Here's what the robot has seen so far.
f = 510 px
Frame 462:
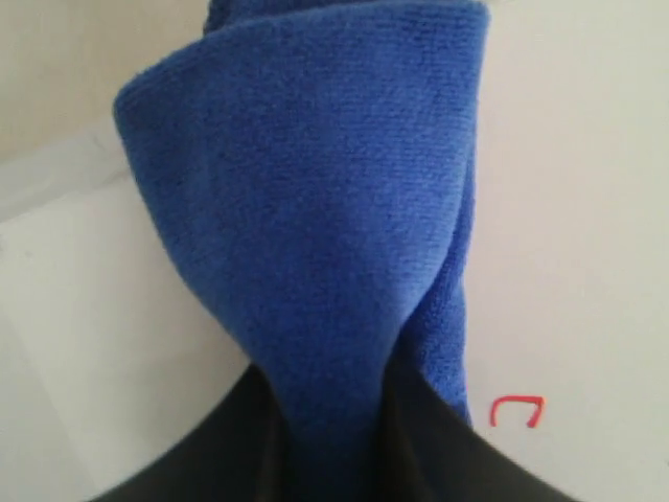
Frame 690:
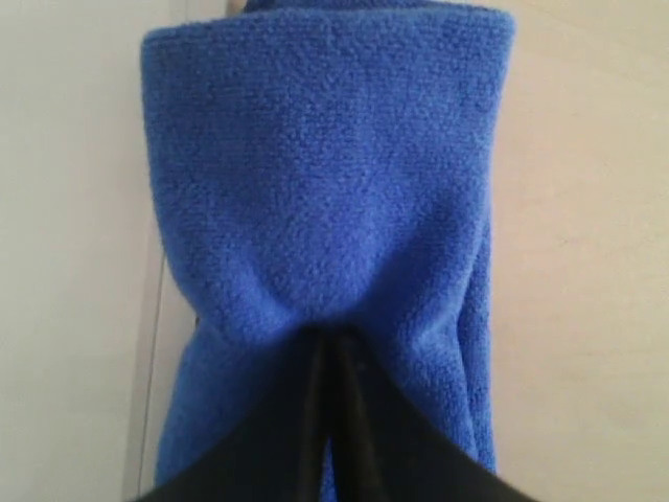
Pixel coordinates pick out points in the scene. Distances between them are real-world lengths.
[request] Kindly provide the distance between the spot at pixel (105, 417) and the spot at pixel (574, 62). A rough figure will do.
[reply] Straight line: 16 centimeters.
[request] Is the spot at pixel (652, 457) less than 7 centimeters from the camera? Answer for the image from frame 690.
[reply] No.
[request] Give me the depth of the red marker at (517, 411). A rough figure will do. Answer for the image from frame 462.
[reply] About 15 centimeters.
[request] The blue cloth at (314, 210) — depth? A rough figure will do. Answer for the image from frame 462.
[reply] That's 8 centimeters.
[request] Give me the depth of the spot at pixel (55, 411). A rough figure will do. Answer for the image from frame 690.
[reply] Its depth is about 13 centimeters.
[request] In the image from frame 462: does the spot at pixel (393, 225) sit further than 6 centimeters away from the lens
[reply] Yes.
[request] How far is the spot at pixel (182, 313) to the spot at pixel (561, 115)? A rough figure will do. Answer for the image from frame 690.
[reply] About 12 centimeters apart.
